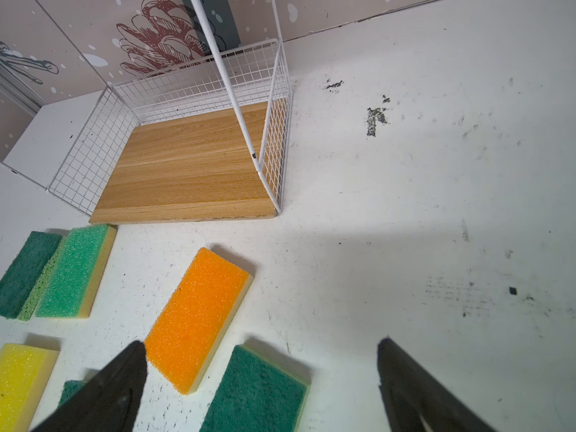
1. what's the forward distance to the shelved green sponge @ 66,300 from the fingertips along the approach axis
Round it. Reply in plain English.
0.17 m in the pointing direction.
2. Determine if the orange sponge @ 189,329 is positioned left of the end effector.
yes
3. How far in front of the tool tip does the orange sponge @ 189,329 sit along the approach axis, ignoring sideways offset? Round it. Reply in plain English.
0.11 m along the approach axis.
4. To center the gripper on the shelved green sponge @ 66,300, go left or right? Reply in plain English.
The answer is left.
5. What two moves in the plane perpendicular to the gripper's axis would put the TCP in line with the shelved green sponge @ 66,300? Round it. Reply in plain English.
It's 0.24 m to the left and 0.14 m down.
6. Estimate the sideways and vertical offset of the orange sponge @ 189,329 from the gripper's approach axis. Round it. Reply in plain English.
In the gripper frame, pointing the fingers straight at the orange sponge @ 189,329 calls for a shift of 0.07 m to the left and 0.12 m down.
